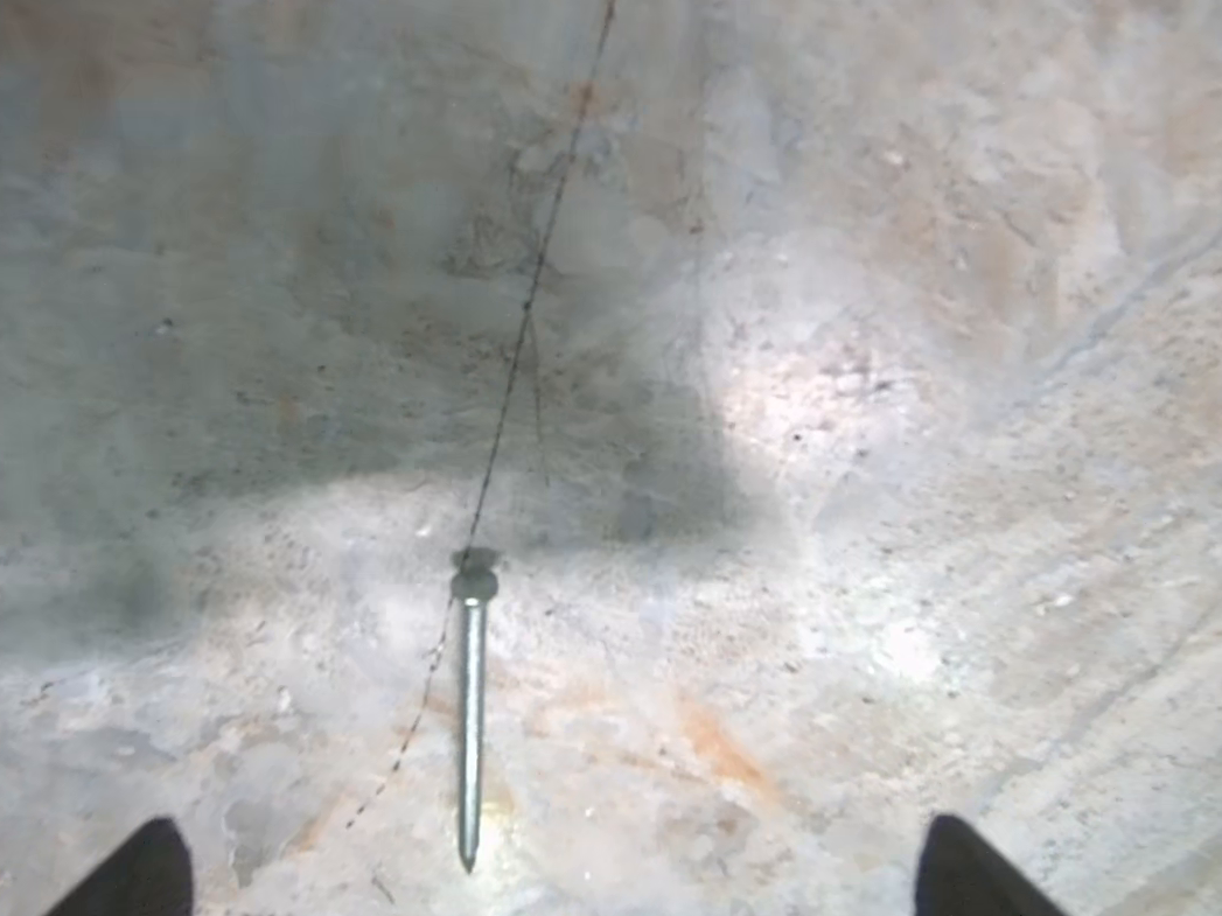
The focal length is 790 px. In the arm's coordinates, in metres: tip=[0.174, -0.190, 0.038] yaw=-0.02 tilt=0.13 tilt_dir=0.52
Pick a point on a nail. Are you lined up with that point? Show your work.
Nail: pixel (473, 718)
Going straight down, the gripper lands at: (525, 658)
Gap right in the picture ≈ -0.009 m
Gap up in the picture ≈ -0.009 m
Picture right, in the arm's axes = (cos(yaw), sin(yaw)) = (cos(-0.02), sin(-0.02)) = (1.000, -0.020)
Picture up, in the arm's axes = (-sin(yaw), cos(yaw)) = (0.020, 1.000)
Move = gap right × picture right + gap up × picture up = -0.009 × (1.000, -0.020) + (-0.009) × (0.020, 1.000) = (-0.009, -0.009) m
New position = tip + move = (0.174, -0.190) + (-0.009, -0.009) = (0.165, -0.199) m
Length of the move = √((-0.009)² + (-0.009)²) = 0.013 m
Lined up (within 0.02 m)? 0.013 < 0.02, so yes
